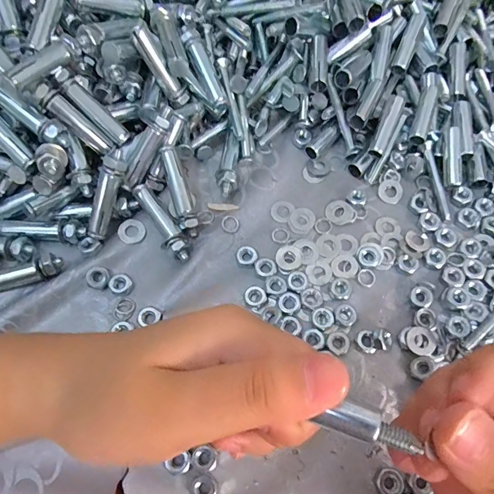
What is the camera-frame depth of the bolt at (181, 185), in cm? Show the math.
Edges: (168, 145), (191, 236)
Real size parallel to the image plane ≈ 5.8 cm
Size in pixels = √((191 - 168)² + (236 - 145)²) = 94 px
Focal length ≈ 390 px
Depth = focal length × real size / size in pixels = 390 × 5.8 / 94 = 24.1 cm
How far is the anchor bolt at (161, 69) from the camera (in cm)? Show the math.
Edges: (135, 26), (183, 105)
Real size parallel to the image plane ≈ 5.7 cm
Size in pixels = √((183 - 135)² + (105 - 26)²) = 92 px
Depth = focal length × real size / size in pixels = 390 × 5.7 / 92 = 24.2 cm
